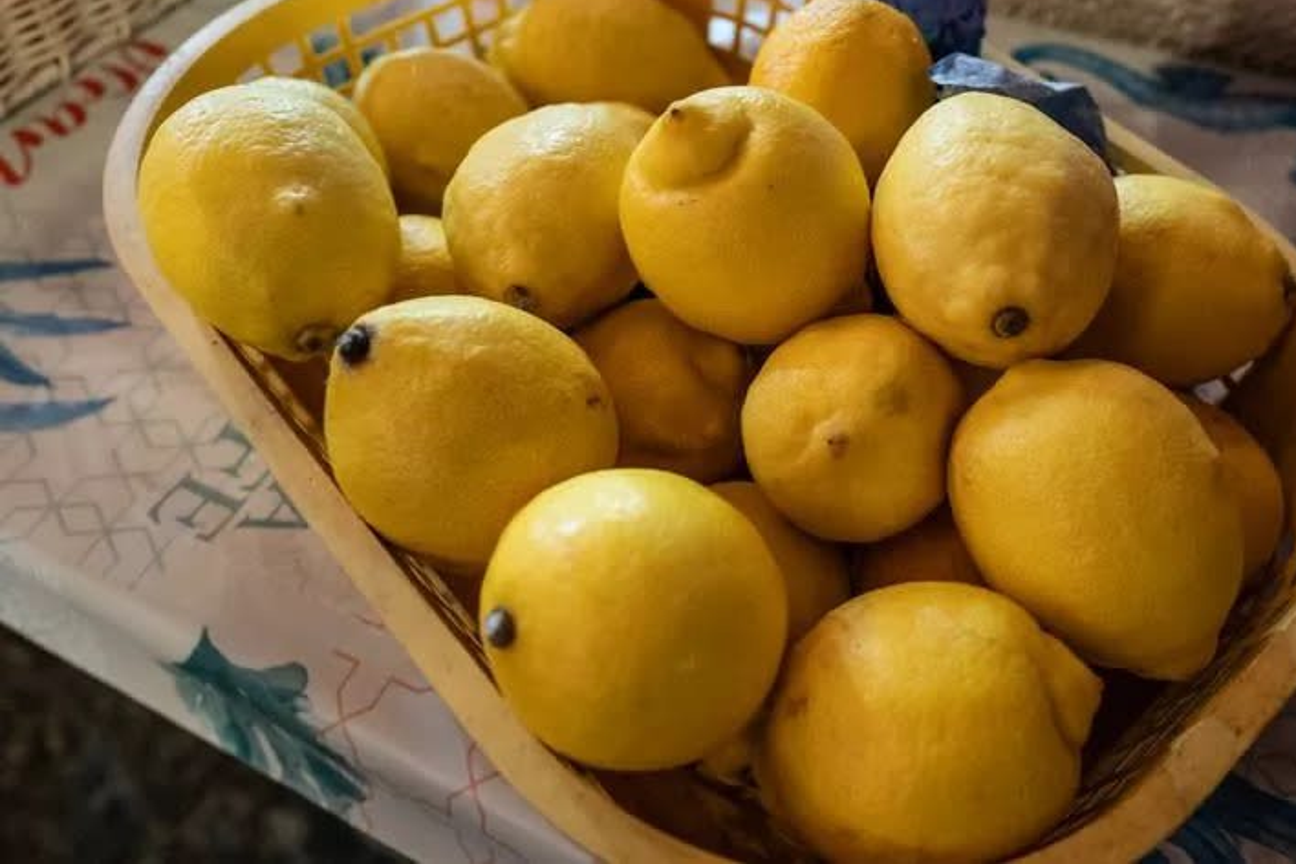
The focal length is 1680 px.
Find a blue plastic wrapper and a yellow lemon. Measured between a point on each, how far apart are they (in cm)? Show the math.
Blue plastic wrapper: at (960, 24), depth ≈ 53.2 cm
Yellow lemon: at (1099, 511), depth ≈ 38.8 cm
Difference in the image plane ≈ 14.2 cm
Depth difference = 53.2 - 38.8 = 14.4 cm
Total distance = √(difference in the image plane² + depth difference²) = √(14.2² + 14.4²) = 20.2 cm
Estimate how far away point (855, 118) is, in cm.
47.2
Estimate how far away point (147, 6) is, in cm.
66.4
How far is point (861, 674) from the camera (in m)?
0.380
